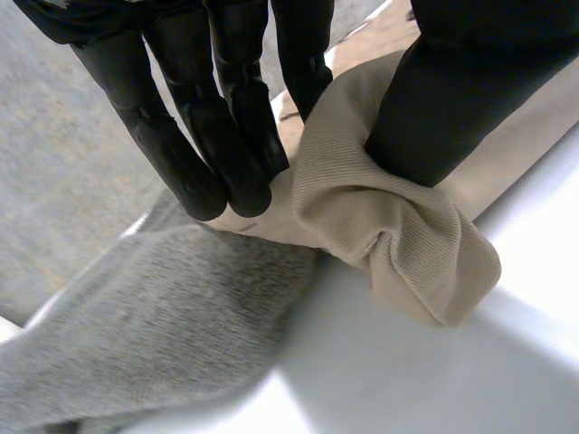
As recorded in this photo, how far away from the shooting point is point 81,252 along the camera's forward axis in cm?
58.8

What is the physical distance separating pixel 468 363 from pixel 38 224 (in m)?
0.623

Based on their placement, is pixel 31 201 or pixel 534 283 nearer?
pixel 534 283

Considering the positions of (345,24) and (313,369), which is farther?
(345,24)

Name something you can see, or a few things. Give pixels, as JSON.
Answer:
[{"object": "grey cloth", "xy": [162, 316]}]

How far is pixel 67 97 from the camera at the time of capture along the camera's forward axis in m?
0.522

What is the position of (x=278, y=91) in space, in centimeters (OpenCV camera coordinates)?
(-2.2, -23.6, 65.0)

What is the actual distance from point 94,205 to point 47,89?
0.598ft

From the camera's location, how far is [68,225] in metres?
0.568

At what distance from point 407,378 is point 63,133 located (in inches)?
22.95

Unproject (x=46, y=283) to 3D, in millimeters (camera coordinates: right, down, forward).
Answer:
(-402, 105, 581)

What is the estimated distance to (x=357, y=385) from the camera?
157 mm

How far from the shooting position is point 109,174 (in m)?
0.573

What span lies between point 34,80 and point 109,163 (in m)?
0.146

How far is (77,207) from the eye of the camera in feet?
1.858

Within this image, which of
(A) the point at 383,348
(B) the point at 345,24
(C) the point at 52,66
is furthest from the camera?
(B) the point at 345,24

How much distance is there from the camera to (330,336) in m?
0.180

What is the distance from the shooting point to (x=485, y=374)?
5.36 inches
